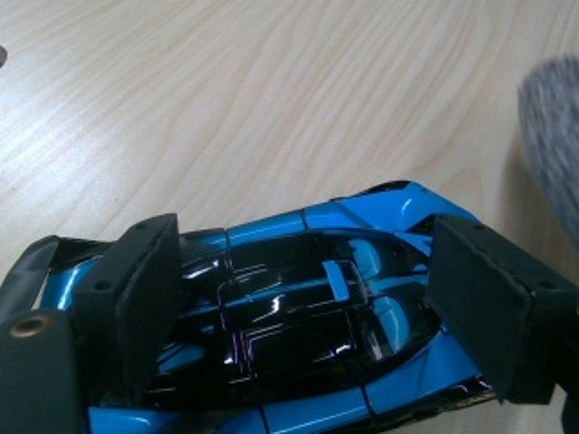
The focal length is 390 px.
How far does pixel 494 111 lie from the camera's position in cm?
19.1

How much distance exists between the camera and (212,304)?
0.285ft

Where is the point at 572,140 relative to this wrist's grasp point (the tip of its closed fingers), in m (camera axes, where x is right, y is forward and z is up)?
(0.080, 0.006, 0.030)

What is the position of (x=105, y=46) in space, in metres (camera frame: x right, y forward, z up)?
(-0.110, 0.229, 0.103)

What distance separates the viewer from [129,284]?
0.217ft

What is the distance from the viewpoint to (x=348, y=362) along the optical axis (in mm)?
83

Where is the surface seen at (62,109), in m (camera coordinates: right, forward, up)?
(-0.117, 0.196, 0.056)

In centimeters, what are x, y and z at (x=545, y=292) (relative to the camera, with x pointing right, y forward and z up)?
(4.0, 6.3, -1.2)

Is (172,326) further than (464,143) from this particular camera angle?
No

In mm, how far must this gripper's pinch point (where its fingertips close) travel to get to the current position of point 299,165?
65

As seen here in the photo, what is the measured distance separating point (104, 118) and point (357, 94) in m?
0.127

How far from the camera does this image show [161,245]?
0.266 feet

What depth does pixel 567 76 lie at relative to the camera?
134 mm

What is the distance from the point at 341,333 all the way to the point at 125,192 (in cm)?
11.8

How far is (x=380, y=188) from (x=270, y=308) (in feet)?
0.169

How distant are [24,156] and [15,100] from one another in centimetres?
4.7

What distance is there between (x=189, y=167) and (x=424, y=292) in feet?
0.378

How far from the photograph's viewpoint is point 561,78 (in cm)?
13.4

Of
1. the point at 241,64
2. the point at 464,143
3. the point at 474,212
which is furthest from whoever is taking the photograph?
the point at 241,64

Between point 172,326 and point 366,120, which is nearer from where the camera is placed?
point 172,326

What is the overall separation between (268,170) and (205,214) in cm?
3.4

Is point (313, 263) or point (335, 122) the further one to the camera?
point (335, 122)

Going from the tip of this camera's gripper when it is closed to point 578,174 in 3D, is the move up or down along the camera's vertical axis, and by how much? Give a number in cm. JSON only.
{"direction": "up", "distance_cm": 2.0}

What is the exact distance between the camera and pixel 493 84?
0.203m

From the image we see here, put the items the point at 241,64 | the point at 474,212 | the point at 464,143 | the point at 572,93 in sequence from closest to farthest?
the point at 572,93
the point at 474,212
the point at 464,143
the point at 241,64

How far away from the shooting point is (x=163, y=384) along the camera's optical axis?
0.079 meters

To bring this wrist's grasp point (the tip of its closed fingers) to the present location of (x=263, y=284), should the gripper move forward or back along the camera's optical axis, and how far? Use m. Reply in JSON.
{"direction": "back", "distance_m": 0.024}
